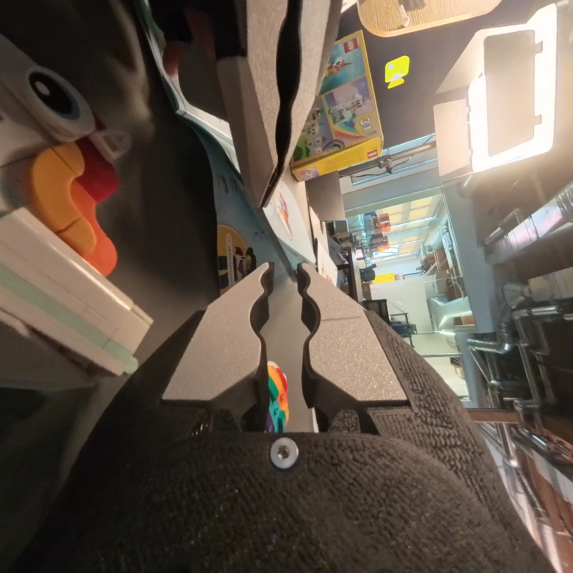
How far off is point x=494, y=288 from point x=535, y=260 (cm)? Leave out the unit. 77.1
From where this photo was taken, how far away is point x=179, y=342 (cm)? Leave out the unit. 8.2
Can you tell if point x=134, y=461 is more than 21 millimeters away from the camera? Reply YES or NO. YES.
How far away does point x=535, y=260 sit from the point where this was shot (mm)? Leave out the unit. 3572
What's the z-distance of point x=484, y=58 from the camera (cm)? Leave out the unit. 38.7
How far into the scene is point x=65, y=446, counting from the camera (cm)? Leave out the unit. 7.6
